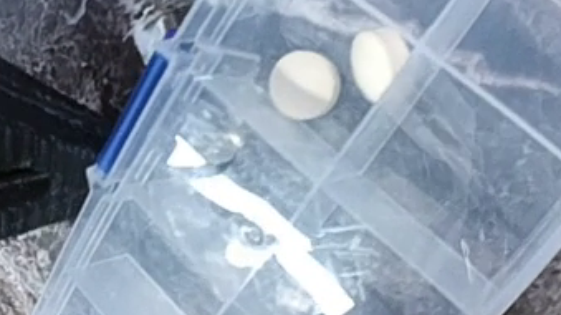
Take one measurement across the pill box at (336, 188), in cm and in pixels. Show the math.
Real span ~ 7.6 cm
Endpoints: (156, 60), (505, 309)
Apparent span = sqrt((505 - 156)**2 + (309 - 60)**2) = 429 px
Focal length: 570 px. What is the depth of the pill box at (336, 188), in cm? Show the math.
Distance = focal length * real span / apparent span = 570 * 7.6 / 429 = 10.1 cm
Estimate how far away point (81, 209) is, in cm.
11.5
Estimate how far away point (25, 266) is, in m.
0.141
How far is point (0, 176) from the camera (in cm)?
10.9
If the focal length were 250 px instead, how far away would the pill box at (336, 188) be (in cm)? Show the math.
Distance = focal length * real span / apparent span = 250 * 7.6 / 429 = 4.4 cm
